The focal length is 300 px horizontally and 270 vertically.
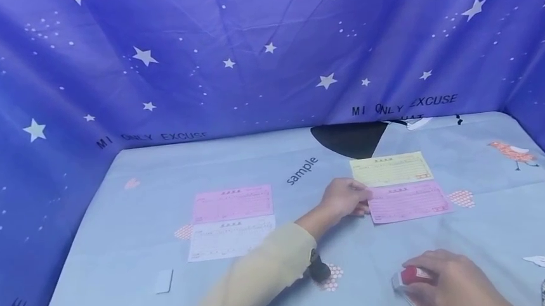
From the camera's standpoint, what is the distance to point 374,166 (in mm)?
640

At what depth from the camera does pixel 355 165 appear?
2.134 feet

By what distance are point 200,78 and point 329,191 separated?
0.342 meters

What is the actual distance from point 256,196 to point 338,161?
0.208 meters

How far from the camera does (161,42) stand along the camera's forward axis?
0.534 m

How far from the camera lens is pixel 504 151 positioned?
596mm

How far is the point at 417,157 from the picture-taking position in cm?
63.7

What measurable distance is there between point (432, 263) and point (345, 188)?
0.633 ft

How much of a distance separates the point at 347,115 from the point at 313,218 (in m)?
0.350

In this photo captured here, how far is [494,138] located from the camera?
628 millimetres

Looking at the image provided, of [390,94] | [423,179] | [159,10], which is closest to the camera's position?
[159,10]

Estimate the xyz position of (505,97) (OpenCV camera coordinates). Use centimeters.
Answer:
(57.1, -15.1, 67.1)

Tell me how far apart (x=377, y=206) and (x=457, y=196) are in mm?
163

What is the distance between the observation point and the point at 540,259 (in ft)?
1.482

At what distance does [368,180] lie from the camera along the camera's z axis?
0.616m

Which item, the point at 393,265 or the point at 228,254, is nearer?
the point at 393,265

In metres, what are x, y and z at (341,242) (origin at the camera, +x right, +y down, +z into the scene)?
(0.132, 0.189, 0.544)

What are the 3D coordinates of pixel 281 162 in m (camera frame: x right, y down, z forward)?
(0.022, 0.026, 0.698)

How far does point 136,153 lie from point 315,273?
57.3 cm

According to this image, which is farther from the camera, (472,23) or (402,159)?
(402,159)

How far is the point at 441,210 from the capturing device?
0.546 m

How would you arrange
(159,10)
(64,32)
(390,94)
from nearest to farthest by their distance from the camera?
(159,10), (64,32), (390,94)

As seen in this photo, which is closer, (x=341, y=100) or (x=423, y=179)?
(x=423, y=179)
